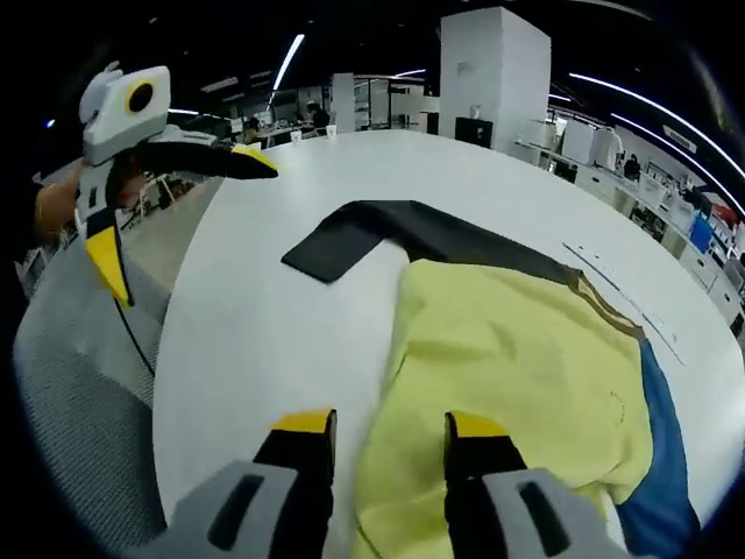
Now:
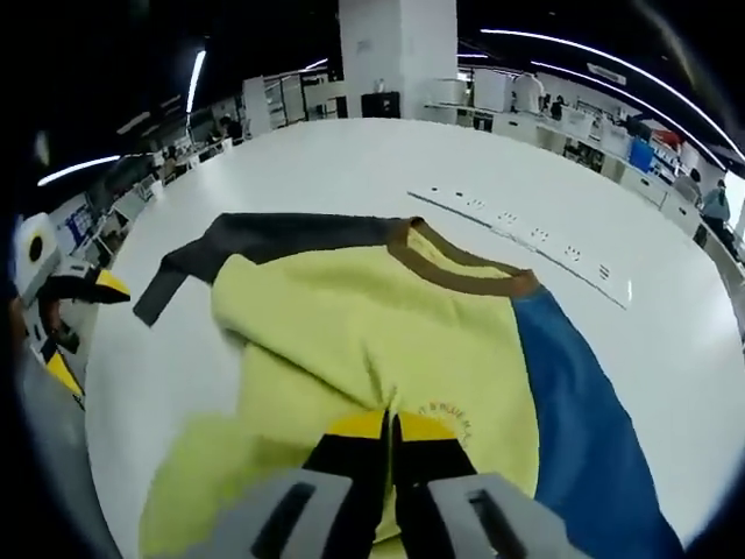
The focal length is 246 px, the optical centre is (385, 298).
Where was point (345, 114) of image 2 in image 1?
[435, 131]
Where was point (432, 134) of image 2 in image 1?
[546, 183]
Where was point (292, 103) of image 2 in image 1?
[378, 106]
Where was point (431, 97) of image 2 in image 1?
[522, 135]
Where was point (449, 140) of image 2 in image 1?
[563, 194]
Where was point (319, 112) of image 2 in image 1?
[401, 121]
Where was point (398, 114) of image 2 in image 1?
[489, 145]
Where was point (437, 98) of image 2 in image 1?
[528, 137]
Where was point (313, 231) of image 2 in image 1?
[510, 254]
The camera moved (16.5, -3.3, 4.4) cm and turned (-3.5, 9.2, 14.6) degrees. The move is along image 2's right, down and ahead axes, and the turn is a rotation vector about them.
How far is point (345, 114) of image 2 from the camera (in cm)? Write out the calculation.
Same point in image 1: (435, 131)
Lens distortion: too large to triangulate
Depth ~ 253.2 cm
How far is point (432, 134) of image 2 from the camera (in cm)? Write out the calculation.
Same point in image 1: (546, 183)
Lens distortion: too large to triangulate
Depth ~ 59.0 cm
